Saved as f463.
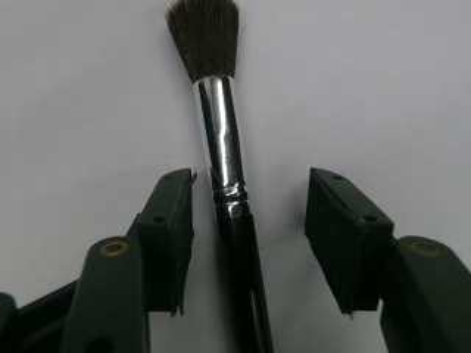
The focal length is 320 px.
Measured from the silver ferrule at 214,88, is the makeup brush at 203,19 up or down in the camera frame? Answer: Up.
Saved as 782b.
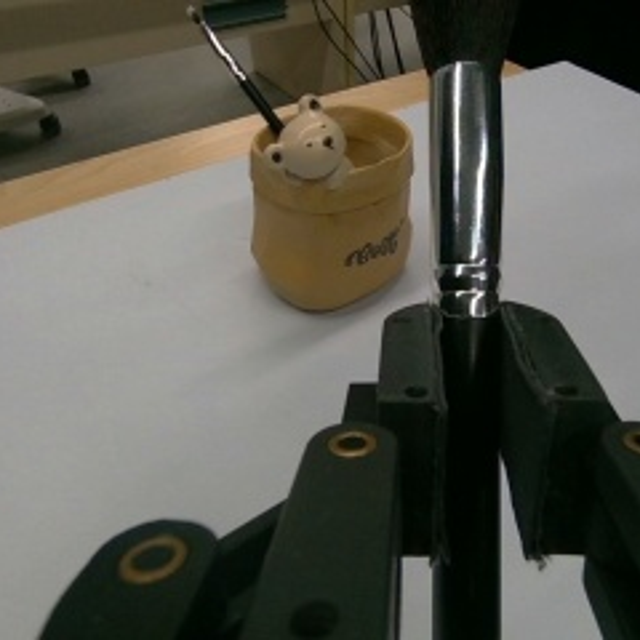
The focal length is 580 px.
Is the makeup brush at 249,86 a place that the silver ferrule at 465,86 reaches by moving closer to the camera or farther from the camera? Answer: Farther.
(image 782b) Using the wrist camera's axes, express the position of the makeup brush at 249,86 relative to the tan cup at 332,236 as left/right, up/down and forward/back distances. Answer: 3.9 centimetres to the left, 7.1 centimetres up and 0.3 centimetres forward.
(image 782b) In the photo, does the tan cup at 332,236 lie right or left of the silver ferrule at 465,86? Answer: Left.
